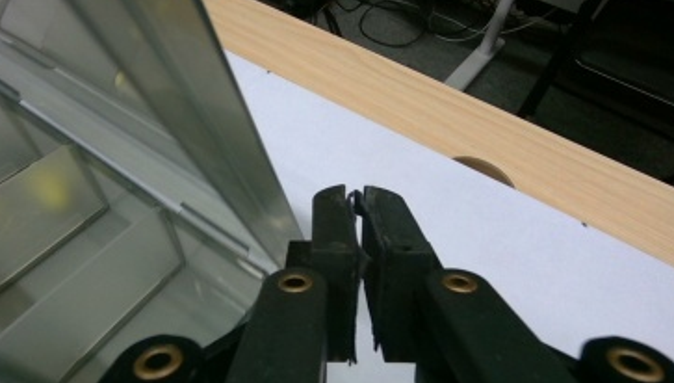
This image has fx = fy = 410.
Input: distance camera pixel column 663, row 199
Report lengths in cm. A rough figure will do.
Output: Around 26 centimeters.
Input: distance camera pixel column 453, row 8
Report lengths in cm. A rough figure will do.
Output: Around 172 centimeters.
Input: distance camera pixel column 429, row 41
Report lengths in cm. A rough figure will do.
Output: Around 153 centimeters.
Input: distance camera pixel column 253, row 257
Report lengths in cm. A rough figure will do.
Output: Around 13 centimeters.
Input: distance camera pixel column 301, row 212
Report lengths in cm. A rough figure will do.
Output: Around 19 centimeters.
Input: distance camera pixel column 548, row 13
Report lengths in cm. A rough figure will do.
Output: Around 159 centimeters.
